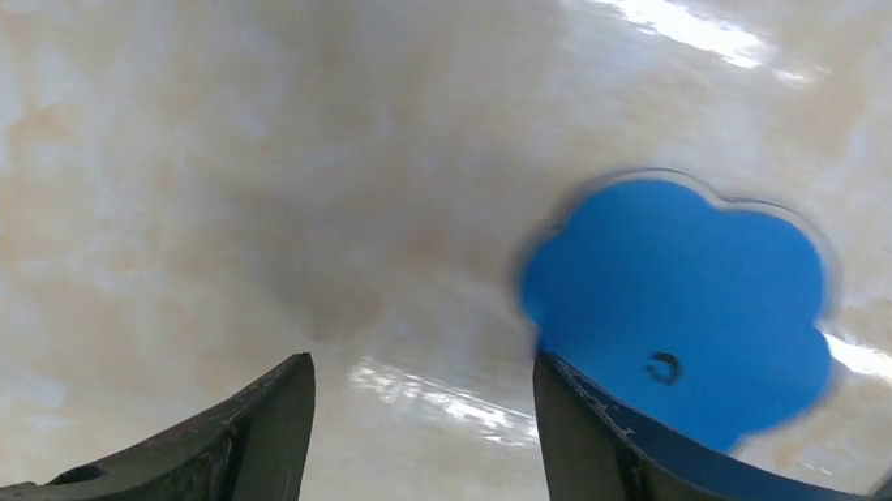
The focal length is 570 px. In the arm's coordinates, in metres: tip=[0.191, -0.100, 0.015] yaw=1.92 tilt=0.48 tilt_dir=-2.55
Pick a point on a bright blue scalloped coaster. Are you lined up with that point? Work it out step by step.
Bright blue scalloped coaster: pixel (674, 288)
Where the gripper would land: (427, 350)
Gap right in the image ≈ 0.062 m
Gap up in the image ≈ 0.022 m
Image right, in the arm's axes = (cos(yaw), sin(yaw)) = (cos(1.92), sin(1.92)) = (-0.342, 0.940)
Image up, in the arm's axes = (-sin(yaw), cos(yaw)) = (-0.940, -0.342)
Move = gap right · image right + gap up · image up = 0.062 · (-0.342, 0.940) + 0.022 · (-0.940, -0.342) = (-0.042, 0.051) m
Goal = tip + move = (0.191, -0.100) + (-0.042, 0.051) = (0.149, -0.049) m
Distance to move = √((-0.042)² + 0.051²) = 0.066 m
Lined up (within 0.02 m)? 0.066 ≥ 0.02, so no
